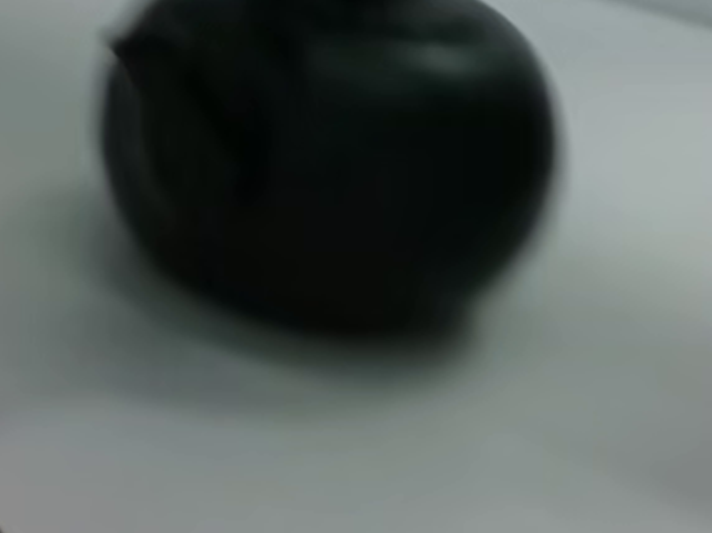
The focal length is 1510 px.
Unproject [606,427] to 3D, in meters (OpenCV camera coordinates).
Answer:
(0.065, 0.042, 0.411)

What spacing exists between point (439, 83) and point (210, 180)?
6.6 centimetres

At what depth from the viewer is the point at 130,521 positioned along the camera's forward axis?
0.327 metres

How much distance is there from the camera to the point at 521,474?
38.1 centimetres

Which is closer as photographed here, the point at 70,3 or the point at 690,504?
the point at 690,504

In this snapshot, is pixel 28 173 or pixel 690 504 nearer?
pixel 690 504

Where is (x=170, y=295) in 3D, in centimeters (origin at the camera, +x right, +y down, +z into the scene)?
(-5.2, 0.8, 42.6)

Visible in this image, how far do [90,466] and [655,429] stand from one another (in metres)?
0.156

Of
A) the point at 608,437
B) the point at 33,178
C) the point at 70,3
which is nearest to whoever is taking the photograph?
the point at 608,437

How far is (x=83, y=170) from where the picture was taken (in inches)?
19.37

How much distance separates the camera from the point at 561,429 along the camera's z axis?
404 mm

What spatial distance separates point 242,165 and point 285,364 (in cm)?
6.1

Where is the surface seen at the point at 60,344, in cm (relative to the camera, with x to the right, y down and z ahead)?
(-7.6, 2.0, 38.7)

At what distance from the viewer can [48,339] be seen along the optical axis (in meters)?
0.388

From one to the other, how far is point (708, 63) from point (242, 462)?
0.480m

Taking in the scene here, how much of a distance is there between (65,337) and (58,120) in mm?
157

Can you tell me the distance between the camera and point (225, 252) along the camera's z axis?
0.391 m

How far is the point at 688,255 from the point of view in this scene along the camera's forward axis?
534 millimetres

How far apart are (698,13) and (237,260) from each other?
0.526m

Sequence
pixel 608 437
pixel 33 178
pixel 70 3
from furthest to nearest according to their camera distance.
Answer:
pixel 70 3, pixel 33 178, pixel 608 437

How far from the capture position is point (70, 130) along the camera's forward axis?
1.711 feet

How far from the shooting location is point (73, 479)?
1.104 ft

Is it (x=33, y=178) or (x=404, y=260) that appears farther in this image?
(x=33, y=178)
